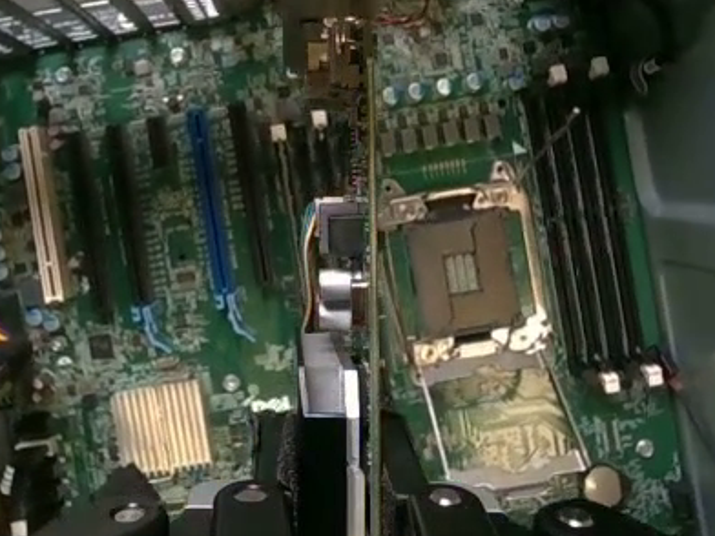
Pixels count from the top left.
Q: Tell me: right or left, which way does the green motherboard @ [188, 154] have to move to be centred across the width of the photo?
A: right
Q: Is the gripper opening of 3 centimetres too narrow to fit around the processor chip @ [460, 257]? (yes/no)
A: yes
Q: For the processor chip to end up at the green motherboard @ [188, 154], does it shift right or left?
A: left
Q: If the processor chip were slid to the green motherboard @ [188, 154], which way would it move in the image, down or up?
A: up
